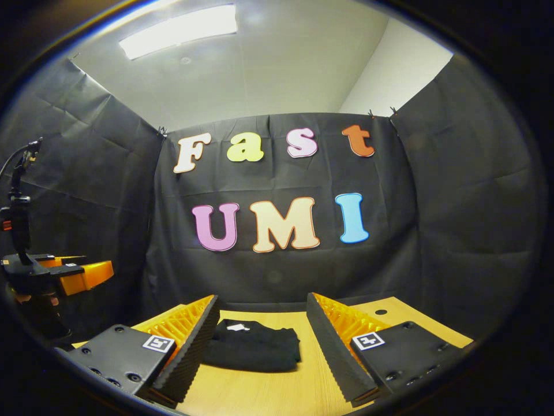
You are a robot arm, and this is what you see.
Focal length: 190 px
estimated 3D distance, the spot at (345,127) to the spot at (216,112) ... 81.7 inches
distance from camera to the spot at (233,207) ... 41.3 inches
camera depth of the spot at (352,197) ... 39.7 inches
